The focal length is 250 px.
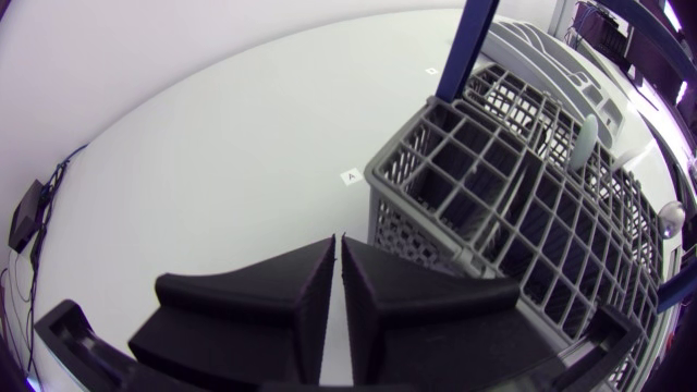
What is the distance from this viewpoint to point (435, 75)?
0.333m

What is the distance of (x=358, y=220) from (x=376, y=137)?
0.328ft

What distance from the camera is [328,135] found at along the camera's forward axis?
0.274 meters

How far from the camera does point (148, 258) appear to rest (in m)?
0.199

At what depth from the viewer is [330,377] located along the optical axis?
14.2cm

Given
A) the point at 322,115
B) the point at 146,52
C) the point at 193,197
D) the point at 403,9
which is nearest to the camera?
the point at 193,197

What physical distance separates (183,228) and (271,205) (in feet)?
0.337

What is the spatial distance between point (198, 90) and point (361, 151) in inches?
12.20

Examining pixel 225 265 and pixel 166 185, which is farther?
pixel 166 185

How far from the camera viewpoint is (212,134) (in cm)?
29.2

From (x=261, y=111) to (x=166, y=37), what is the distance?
0.920 feet

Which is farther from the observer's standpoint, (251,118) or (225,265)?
(251,118)

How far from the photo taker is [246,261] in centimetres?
19.9

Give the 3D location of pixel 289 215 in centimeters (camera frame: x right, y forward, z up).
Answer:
(-4.5, 22.2, -3.4)

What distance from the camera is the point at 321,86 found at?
0.328 meters

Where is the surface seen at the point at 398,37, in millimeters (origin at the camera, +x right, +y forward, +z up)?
(115, 412, 271)

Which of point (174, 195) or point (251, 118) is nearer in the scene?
point (174, 195)

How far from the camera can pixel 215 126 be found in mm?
300

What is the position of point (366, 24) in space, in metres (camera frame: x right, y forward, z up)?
(0.060, 0.453, 0.327)

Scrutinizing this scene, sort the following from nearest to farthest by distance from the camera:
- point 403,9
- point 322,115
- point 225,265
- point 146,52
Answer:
point 225,265 < point 322,115 < point 146,52 < point 403,9

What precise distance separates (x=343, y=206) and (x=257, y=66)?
30.2 cm

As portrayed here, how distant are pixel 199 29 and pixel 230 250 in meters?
0.410

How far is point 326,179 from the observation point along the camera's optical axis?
242mm
